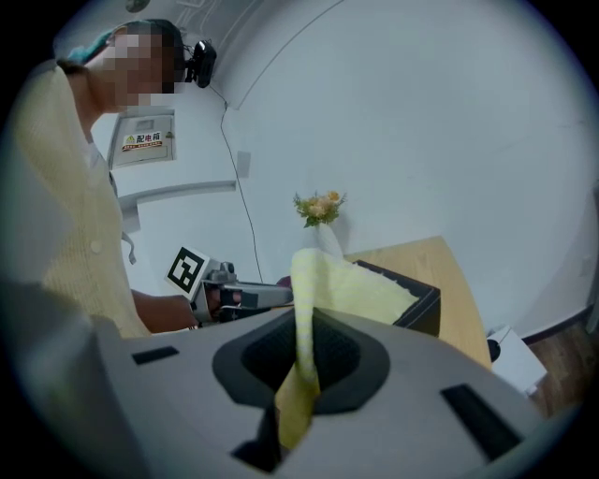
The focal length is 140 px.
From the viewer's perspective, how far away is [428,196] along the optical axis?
0.407 meters

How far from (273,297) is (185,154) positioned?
1.109 meters

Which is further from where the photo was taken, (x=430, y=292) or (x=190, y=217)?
(x=190, y=217)

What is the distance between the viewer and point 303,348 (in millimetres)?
90

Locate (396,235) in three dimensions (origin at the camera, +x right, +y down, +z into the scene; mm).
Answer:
(378, -10, 521)

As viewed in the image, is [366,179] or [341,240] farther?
[341,240]

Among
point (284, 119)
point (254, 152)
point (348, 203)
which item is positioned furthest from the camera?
point (254, 152)

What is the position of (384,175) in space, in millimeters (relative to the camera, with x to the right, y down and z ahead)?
(316, -246, 489)

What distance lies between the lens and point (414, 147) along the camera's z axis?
385 mm

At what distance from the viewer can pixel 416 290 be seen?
146 millimetres

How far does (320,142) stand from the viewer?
609 millimetres

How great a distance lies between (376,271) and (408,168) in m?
0.449

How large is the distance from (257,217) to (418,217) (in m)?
0.999

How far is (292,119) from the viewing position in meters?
0.657

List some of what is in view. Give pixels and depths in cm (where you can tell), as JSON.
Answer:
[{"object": "dark box", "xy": [423, 307], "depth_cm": 12.4}, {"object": "yellow cloth", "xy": [337, 282]}]

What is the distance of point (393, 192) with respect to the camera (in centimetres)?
48.5

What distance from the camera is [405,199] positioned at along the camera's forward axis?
464 millimetres

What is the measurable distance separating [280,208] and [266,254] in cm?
38.9
